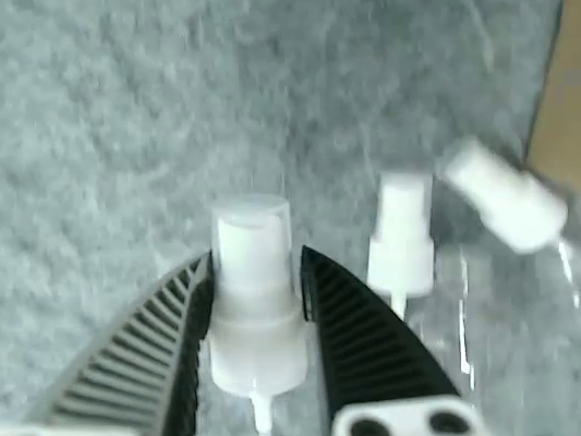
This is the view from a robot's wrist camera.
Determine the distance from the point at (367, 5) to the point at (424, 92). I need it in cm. 3.5 cm
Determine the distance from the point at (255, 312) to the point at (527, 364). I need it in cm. 13.6 cm
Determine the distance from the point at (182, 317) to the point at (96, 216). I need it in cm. 9.0 cm
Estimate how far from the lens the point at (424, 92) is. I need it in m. 0.172 m
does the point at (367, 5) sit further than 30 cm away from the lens No
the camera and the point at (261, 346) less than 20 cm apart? Yes
